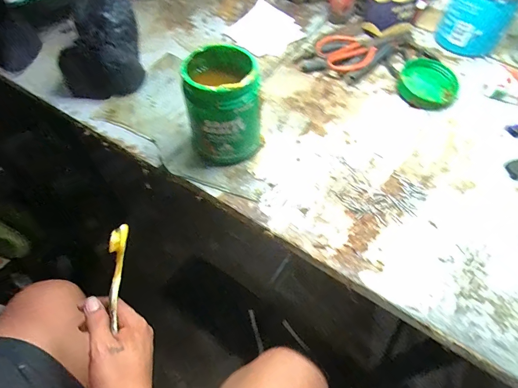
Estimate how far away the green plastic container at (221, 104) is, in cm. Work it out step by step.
Endpoints: (219, 44), (221, 165)
Physical size: about 16.0 cm
Apparent size = sqrt((221 - 219)^2 + (165 - 44)^2) = 121 px
Focal length: about 330 px
Depth = focal length * physical size / apparent size = 330 * 16.0 / 121 = 43.6 cm
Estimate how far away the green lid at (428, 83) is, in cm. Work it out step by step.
Endpoints: (396, 85), (459, 85)
Physical size: about 10.4 cm
Apparent size = 459 - 396 = 63 px
Depth = focal length * physical size / apparent size = 330 * 10.4 / 63 = 54.5 cm
